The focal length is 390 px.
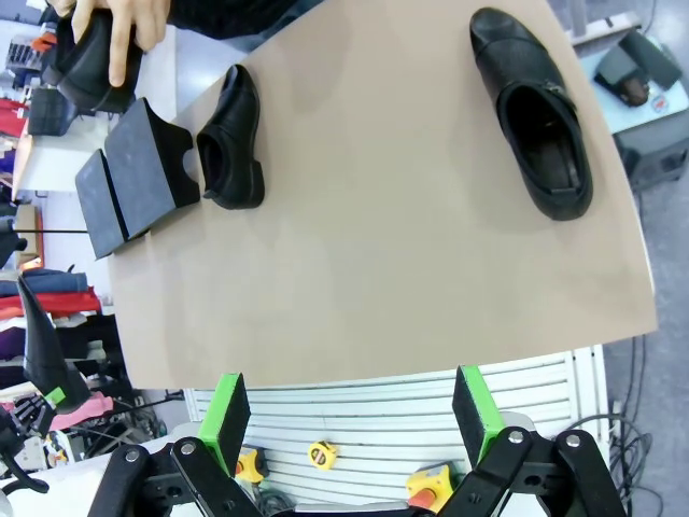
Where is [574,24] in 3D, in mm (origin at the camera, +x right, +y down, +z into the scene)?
(820, -862, 1018)

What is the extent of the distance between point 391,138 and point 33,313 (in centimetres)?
64.4

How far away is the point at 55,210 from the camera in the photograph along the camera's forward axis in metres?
4.427

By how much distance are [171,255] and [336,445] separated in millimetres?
535

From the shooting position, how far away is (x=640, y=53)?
610mm

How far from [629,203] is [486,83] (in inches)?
8.11

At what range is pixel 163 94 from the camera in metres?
2.475

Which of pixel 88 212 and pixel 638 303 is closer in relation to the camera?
pixel 638 303

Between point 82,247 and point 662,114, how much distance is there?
15.327 ft

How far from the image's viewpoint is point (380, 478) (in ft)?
2.253

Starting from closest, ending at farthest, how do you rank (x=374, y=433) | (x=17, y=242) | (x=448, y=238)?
1. (x=448, y=238)
2. (x=374, y=433)
3. (x=17, y=242)

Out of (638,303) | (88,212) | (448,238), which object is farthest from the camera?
(88,212)

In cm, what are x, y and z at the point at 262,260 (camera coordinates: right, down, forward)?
(-13.5, -1.1, 63.9)

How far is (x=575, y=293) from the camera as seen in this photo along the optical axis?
14.80 inches

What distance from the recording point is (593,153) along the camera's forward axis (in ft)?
1.157

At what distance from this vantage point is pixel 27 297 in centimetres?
51.0

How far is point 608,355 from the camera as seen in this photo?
1080 mm

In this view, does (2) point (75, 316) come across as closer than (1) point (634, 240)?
No

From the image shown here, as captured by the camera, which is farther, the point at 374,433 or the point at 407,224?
the point at 374,433

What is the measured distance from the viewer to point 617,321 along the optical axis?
0.348 m

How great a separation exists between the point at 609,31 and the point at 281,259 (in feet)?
4.563

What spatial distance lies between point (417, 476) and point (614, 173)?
547mm

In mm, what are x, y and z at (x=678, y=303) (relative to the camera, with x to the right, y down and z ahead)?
(1092, 118, 928)
